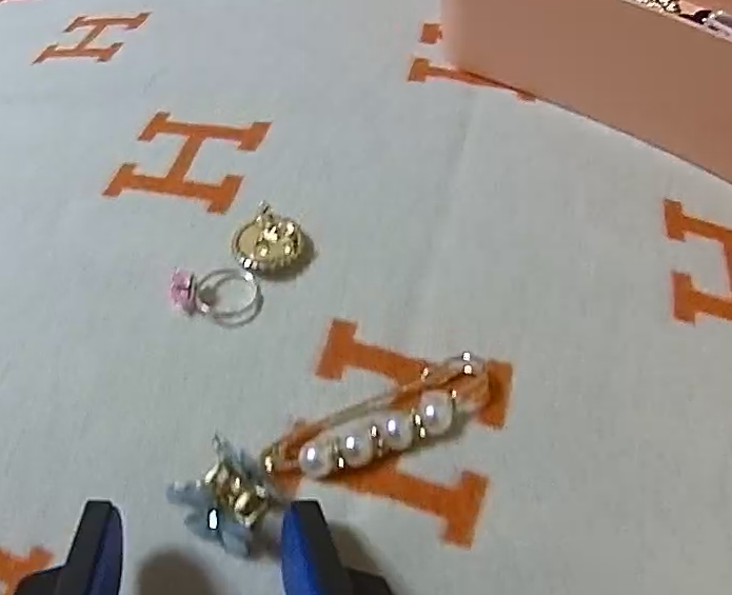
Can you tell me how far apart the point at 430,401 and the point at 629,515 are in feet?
0.17

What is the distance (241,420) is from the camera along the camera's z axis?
14.3 centimetres

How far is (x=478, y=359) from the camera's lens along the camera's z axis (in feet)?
0.49

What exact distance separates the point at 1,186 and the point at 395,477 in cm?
17.1

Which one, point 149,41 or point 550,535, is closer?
point 550,535

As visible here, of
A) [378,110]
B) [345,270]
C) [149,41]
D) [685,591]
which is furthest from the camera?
[149,41]

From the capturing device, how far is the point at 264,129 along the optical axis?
0.680ft

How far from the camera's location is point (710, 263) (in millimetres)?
166

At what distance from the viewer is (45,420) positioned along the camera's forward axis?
144 millimetres

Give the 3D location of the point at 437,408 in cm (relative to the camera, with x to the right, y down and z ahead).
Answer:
(1.6, 2.4, 13.9)

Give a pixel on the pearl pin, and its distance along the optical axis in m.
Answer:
[393, 432], 0.135 m

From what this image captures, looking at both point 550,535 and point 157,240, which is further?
point 157,240

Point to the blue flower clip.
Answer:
(220, 501)

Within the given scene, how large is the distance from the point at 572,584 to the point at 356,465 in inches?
2.10

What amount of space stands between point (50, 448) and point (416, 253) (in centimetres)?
10.6

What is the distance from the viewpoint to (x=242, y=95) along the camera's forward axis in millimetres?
220

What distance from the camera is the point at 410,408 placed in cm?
14.2

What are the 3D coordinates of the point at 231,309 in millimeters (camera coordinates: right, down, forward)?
(-34, 3, 162)

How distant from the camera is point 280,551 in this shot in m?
0.12
